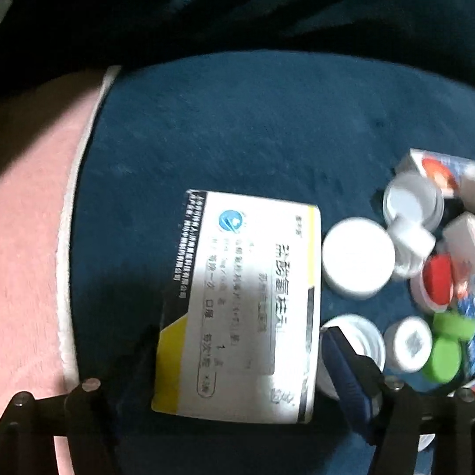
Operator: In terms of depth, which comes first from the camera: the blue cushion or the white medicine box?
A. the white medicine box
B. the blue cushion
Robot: A
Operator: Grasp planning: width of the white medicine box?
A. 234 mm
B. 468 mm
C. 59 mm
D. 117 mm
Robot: C
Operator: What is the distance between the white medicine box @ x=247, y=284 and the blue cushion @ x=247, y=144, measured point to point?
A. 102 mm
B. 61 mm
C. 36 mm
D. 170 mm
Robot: A
